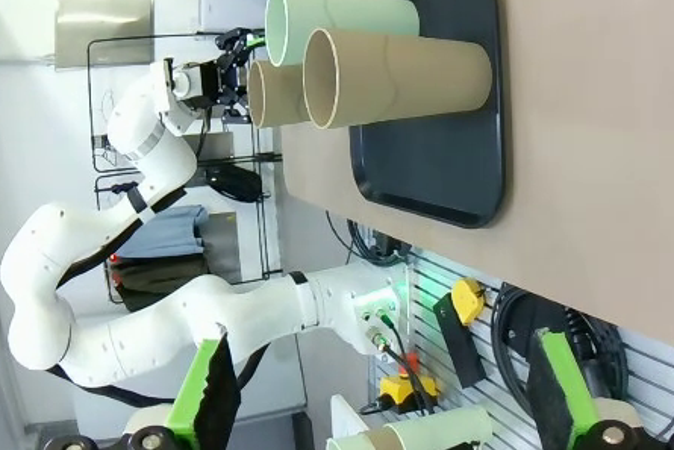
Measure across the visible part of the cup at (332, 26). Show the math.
Physical size ≈ 17.3 cm
Endpoints: (265, 26), (418, 26)
Apparent size = 418 - 265 = 153 px
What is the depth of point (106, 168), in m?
3.952
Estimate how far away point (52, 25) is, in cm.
363.5
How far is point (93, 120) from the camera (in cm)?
387.8
